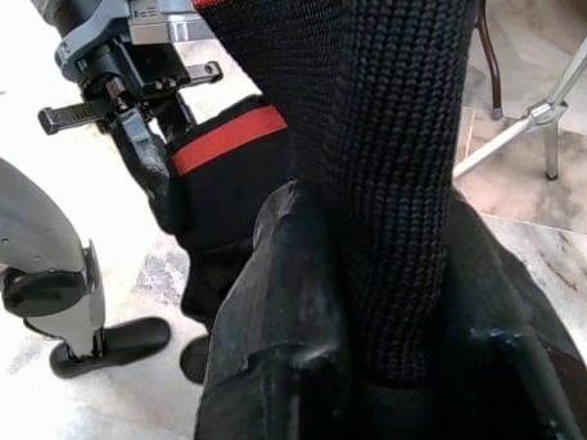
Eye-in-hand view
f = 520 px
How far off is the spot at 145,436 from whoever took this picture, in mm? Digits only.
842

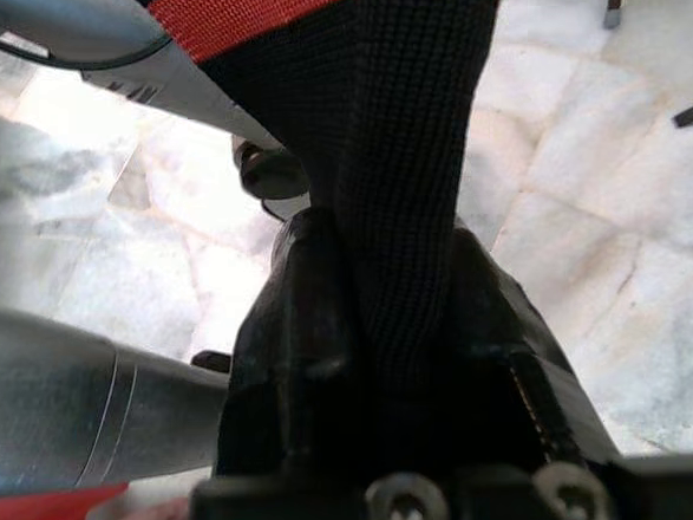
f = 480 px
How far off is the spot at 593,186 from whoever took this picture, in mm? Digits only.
762

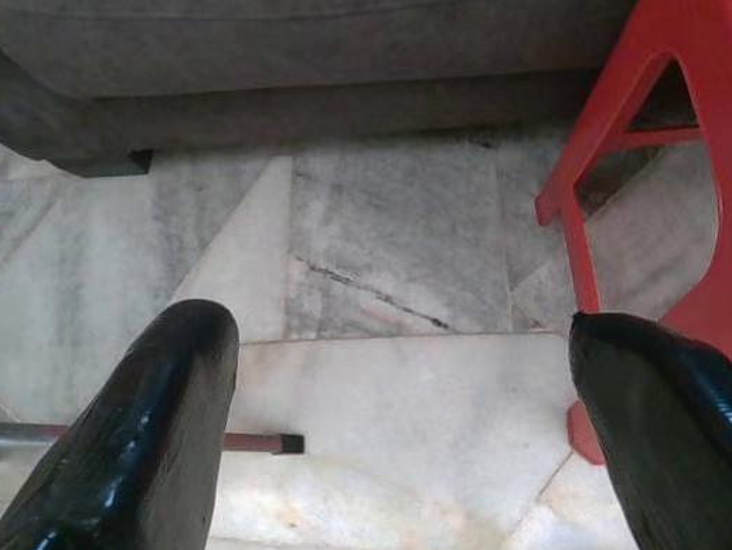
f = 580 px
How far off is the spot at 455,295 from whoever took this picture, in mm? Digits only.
718

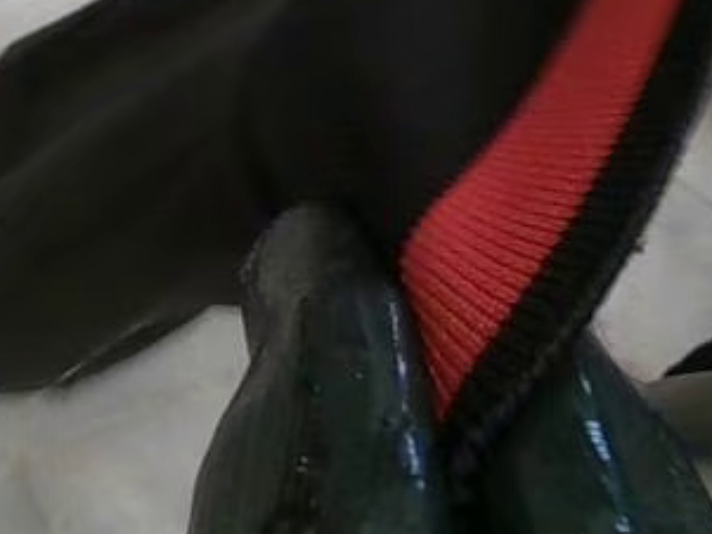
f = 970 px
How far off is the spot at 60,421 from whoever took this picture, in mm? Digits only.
713

